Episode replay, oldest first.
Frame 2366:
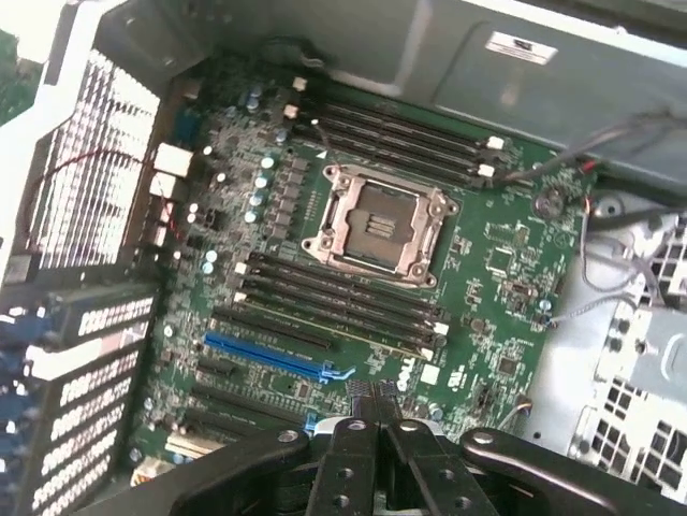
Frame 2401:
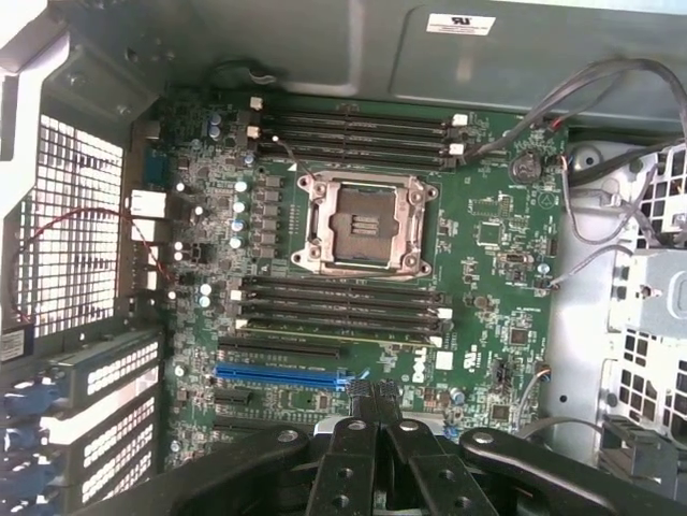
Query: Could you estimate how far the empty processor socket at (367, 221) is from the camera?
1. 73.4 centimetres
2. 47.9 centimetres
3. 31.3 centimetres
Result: 3
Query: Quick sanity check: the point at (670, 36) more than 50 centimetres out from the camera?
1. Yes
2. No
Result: 2
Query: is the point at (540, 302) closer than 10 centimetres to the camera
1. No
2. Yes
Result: 1
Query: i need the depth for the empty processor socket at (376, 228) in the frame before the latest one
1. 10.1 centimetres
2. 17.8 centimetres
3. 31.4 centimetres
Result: 3
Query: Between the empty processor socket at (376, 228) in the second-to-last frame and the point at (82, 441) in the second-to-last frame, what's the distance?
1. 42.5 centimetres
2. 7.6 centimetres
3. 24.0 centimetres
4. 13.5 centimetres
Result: 3
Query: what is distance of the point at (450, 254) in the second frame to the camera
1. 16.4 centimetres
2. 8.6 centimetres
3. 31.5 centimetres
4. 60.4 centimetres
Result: 3
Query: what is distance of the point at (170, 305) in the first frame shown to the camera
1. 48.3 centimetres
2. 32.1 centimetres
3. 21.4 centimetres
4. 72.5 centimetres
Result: 2
